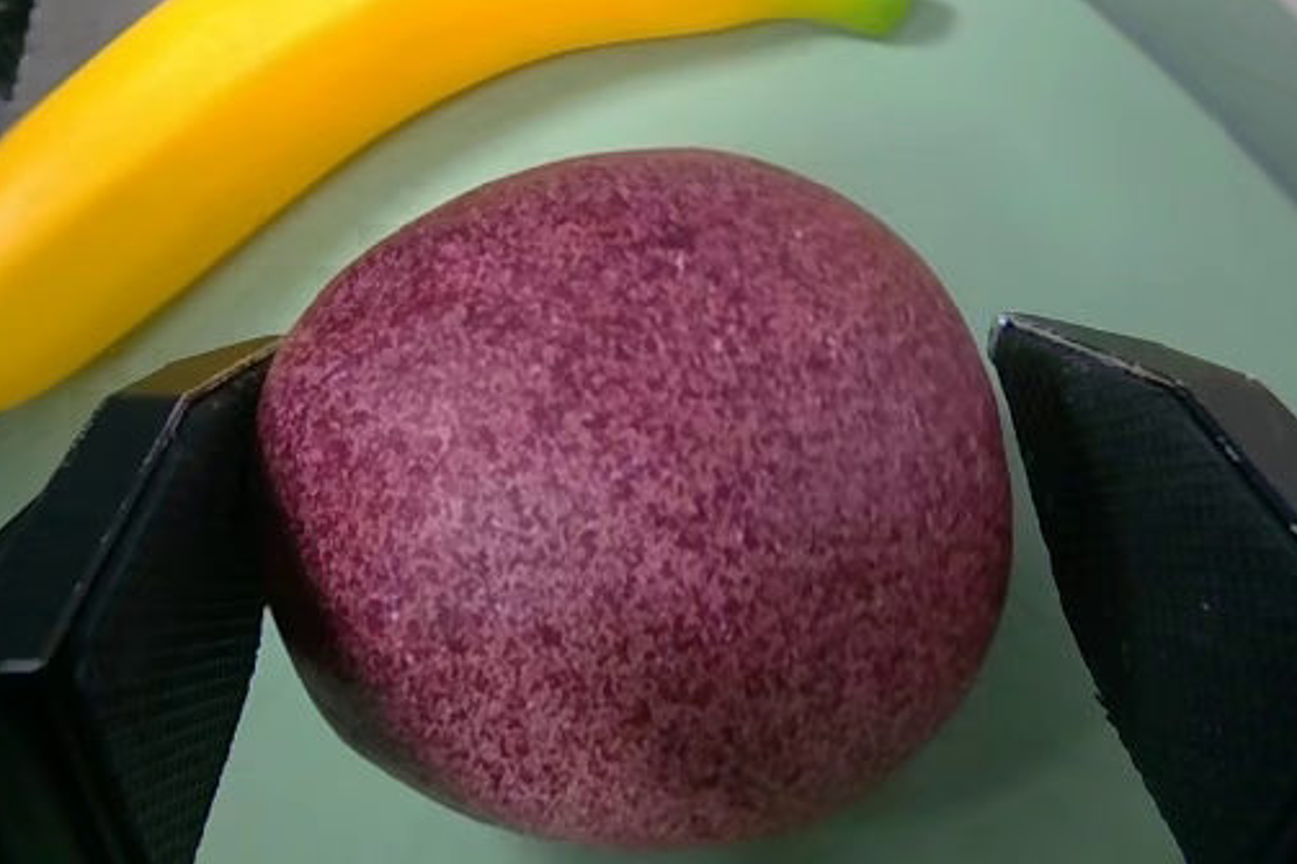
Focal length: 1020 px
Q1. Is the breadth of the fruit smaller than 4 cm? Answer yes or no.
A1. no

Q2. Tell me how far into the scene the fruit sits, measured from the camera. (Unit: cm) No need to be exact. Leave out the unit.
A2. 7

